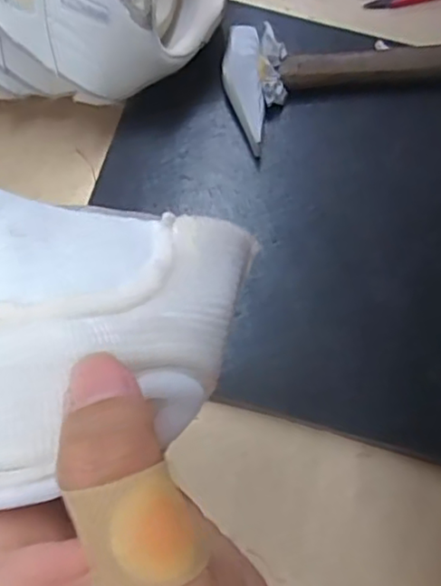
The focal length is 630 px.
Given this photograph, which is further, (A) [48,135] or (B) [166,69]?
(A) [48,135]

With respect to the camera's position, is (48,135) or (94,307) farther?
(48,135)

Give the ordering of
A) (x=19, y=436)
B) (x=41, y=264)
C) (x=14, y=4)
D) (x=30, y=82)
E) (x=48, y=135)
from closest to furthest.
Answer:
(x=19, y=436) → (x=41, y=264) → (x=14, y=4) → (x=30, y=82) → (x=48, y=135)

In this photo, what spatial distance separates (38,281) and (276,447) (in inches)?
12.38

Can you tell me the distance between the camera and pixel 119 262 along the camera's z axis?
17.1cm

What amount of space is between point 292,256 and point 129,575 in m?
0.350

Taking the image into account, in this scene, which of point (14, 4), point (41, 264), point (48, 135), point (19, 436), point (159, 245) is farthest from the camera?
point (48, 135)

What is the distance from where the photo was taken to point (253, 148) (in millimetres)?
471

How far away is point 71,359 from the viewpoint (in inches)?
5.81

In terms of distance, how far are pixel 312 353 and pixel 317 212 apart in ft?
0.349

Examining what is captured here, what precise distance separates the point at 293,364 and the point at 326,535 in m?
0.119

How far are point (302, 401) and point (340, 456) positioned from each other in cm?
5.2

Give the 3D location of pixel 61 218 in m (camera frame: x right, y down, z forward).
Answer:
(-0.044, -0.021, 0.174)

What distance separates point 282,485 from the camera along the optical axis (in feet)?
1.428

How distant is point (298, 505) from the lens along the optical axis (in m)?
0.433

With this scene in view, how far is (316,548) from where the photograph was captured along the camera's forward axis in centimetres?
42.7

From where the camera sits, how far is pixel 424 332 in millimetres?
430

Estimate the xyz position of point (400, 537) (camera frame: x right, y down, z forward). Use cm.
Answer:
(12.4, 16.8, 43.0)

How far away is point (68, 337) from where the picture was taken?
0.491ft

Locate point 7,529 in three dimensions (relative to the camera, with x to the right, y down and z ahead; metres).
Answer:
(-0.048, 0.053, 0.142)

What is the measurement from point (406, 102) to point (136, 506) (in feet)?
1.455

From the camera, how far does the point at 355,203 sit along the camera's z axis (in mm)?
465

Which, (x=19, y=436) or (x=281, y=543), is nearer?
(x=19, y=436)
